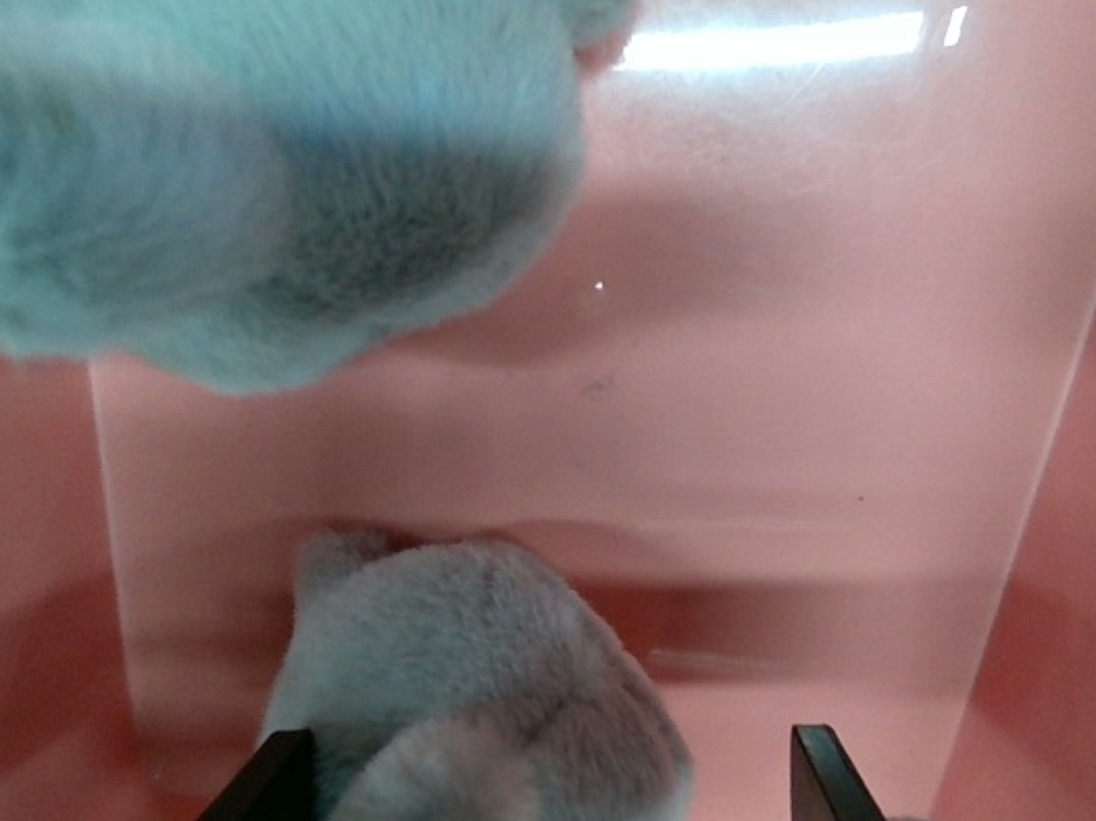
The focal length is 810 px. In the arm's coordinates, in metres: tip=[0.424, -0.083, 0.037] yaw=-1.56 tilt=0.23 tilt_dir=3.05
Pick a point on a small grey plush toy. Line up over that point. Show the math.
Small grey plush toy: at (503, 759)
Spot straight below the gripper: (554, 742)
Gap right in the picture: about -0.005 m
Gap up in the picture: about 0.020 m (measured parallel to the ground, though from here the point appears below the landing spot)
Picture right, in the arm's axes = (cos(yaw), sin(yaw)) = (cos(-1.56), sin(-1.56)) = (0.011, -1.000)
Picture up, in the arm's axes = (-sin(yaw), cos(yaw)) = (1.000, 0.011)
Move = gap right * picture right + gap up * picture up = -0.005 * (0.011, -1.000) + 0.020 * (1.000, 0.011) = (0.020, 0.005) m
New position = tip + move = (0.424, -0.083) + (0.020, 0.005) = (0.444, -0.078) m
Length of the move = sqrt(0.020^2 + 0.005^2) = 0.021 m
Lined up before moving (within 0.02 m)? 0.021 >= 0.02, so no
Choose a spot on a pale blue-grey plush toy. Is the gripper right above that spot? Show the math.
Pale blue-grey plush toy: at (238, 165)
Spot straight below the gripper: (554, 742)
Gap right in the picture: about -0.027 m
Gap up in the picture: about 0.111 m
Picture right, in the arm's axes = (cos(yaw), sin(yaw)) = (cos(-1.56), sin(-1.56)) = (0.011, -1.000)
Picture up, in the arm's axes = (-sin(yaw), cos(yaw)) = (1.000, 0.011)
Move = gap right * picture right + gap up * picture up = -0.027 * (0.011, -1.000) + 0.111 * (1.000, 0.011) = (0.111, 0.028) m
New position = tip + move = (0.424, -0.083) + (0.111, 0.028) = (0.535, -0.055) m
Length of the move = sqrt(0.111^2 + 0.028^2) = 0.114 m
Lined up (within 0.02 m)? 0.114 >= 0.02, so no
